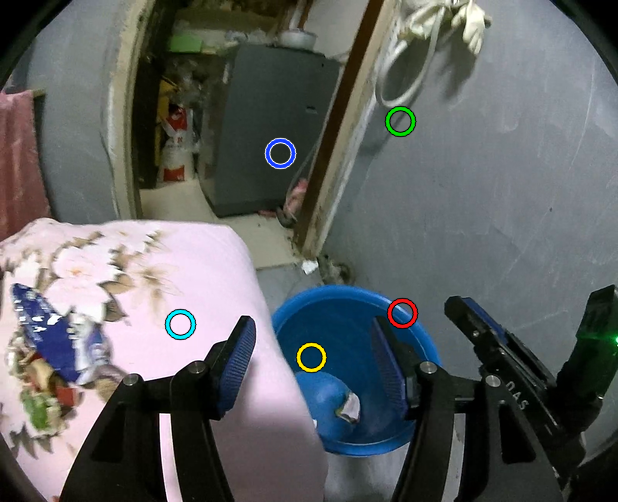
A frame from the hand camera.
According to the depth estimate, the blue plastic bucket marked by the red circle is 37.9 cm from the camera.
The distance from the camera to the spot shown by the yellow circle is 49.5 cm.
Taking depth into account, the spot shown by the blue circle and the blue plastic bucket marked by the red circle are 93.3 cm apart.
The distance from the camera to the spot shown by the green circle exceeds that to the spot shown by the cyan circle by 49.3 cm.
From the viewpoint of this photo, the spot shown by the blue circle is 103.2 cm away.
